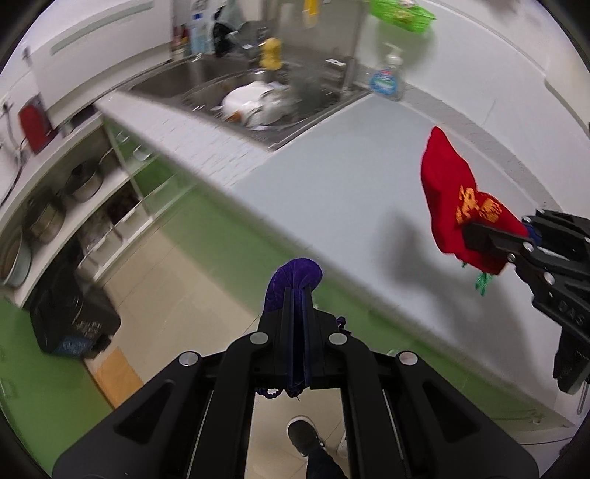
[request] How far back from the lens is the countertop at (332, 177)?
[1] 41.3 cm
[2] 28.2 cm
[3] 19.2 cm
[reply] [2]
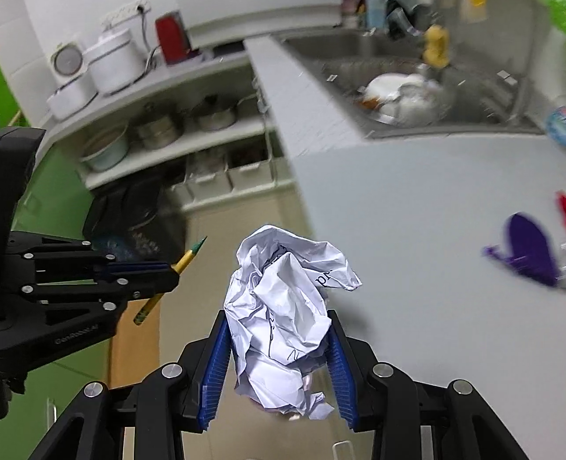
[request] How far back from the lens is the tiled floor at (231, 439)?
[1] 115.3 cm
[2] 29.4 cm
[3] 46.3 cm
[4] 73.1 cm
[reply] [4]
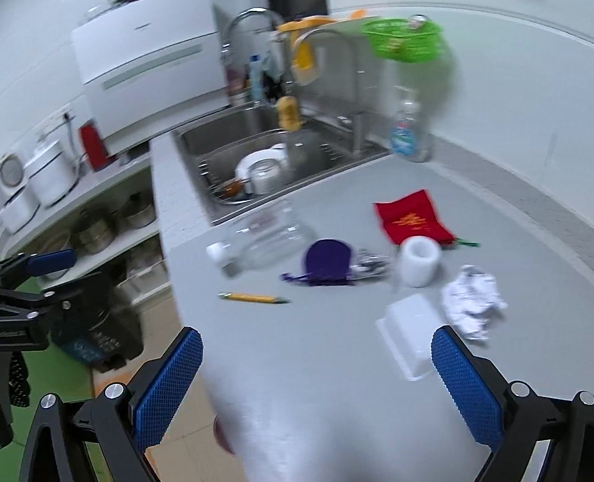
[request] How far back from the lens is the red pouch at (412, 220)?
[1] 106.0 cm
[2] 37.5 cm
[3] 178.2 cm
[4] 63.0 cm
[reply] [2]
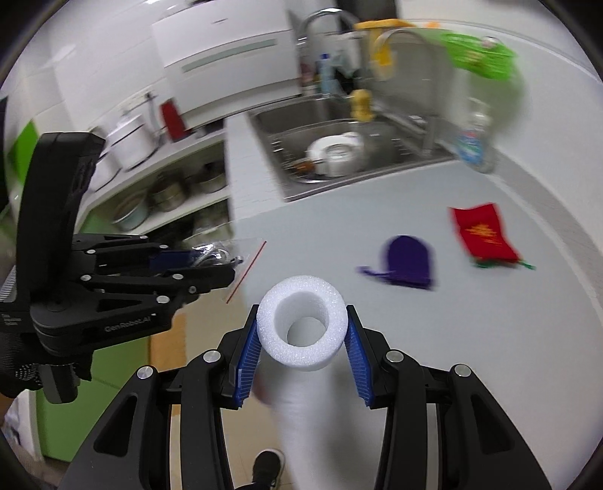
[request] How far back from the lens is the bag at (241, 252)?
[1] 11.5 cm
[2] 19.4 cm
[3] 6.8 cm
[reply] [2]
